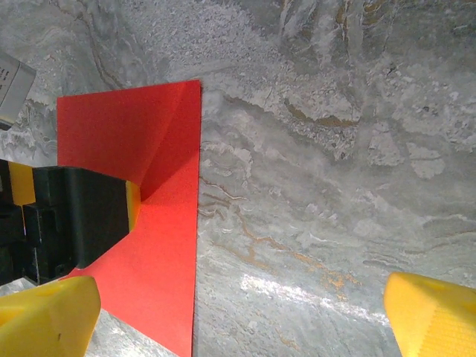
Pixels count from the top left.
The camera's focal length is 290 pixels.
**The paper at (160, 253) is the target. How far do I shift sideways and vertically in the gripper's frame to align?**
6.0cm to the left / 7.3cm down

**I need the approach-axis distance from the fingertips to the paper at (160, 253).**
10.6cm

